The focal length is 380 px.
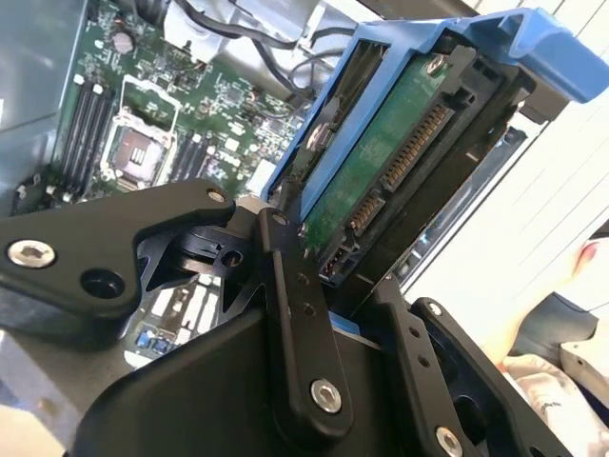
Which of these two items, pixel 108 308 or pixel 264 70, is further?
pixel 264 70

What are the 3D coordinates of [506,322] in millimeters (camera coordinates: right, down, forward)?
(423, 198, 777)

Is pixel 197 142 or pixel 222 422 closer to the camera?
pixel 222 422

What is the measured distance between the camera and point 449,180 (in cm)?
10.0

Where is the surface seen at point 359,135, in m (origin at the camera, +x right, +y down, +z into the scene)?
(0.018, -0.030, 0.123)

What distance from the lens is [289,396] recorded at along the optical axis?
2.50 inches

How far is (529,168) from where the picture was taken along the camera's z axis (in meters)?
0.514

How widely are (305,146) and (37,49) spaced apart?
326mm

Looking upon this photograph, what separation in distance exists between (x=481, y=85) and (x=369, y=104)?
3.8 centimetres

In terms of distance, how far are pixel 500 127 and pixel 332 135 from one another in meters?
0.069

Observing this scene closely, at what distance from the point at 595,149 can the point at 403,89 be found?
0.532 meters

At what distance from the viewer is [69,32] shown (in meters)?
0.387

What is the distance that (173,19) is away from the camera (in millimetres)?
328

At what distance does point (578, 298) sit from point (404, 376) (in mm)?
880

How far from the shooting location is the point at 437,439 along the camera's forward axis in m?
0.070

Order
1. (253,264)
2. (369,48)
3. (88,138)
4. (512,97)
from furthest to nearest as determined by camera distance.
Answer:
(88,138), (369,48), (253,264), (512,97)

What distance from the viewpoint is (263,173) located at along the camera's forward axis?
1.575 ft

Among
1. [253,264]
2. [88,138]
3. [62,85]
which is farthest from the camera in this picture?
[88,138]

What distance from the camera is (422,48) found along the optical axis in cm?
10.6

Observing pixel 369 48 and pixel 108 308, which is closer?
pixel 108 308

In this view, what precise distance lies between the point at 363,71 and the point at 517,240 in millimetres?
536

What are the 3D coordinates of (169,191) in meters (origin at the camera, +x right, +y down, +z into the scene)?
(-0.035, -0.009, 0.100)

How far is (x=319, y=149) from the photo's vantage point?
0.155 m
